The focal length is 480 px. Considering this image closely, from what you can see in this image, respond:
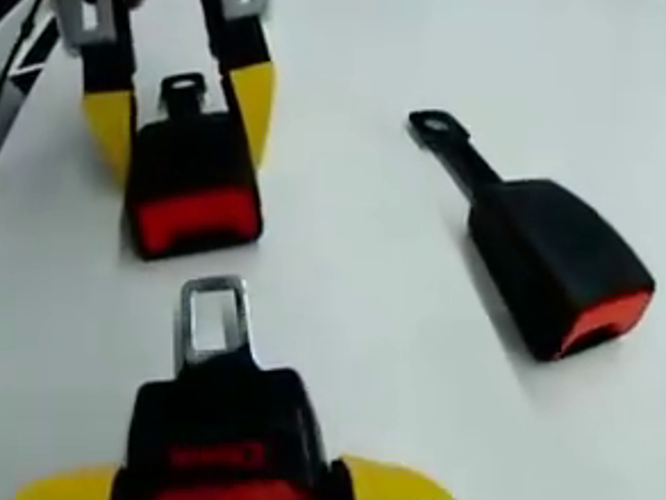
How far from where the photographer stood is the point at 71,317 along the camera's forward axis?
0.505ft

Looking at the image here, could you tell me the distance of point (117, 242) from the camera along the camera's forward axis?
0.18 metres

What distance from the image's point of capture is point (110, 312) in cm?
15.7

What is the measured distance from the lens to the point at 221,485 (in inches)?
3.88

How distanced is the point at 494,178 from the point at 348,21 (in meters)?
0.24

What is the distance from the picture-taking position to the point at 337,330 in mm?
160

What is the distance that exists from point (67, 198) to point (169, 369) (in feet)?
0.36

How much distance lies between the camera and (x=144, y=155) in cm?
18.2

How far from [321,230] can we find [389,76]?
0.16 m

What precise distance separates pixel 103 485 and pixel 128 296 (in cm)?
8.9

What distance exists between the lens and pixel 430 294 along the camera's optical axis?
174 mm

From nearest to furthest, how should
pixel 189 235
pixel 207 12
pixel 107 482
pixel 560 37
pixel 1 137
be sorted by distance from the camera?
pixel 107 482
pixel 189 235
pixel 207 12
pixel 1 137
pixel 560 37

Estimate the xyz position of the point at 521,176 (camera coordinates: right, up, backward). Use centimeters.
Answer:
(9.8, 3.7, -23.2)

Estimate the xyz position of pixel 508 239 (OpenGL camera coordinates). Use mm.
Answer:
(64, 4, -167)

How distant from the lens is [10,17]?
0.59 metres

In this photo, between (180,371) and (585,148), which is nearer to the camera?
(180,371)

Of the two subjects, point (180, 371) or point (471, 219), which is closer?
point (180, 371)

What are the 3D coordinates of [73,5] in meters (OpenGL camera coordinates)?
(-0.104, 0.107, -0.163)

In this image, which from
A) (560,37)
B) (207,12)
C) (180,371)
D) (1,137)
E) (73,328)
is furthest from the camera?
(560,37)

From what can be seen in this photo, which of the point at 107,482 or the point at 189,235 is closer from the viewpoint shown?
the point at 107,482

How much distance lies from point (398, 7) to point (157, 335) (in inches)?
15.52

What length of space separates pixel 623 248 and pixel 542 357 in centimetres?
5.1

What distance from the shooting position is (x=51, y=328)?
0.15 m
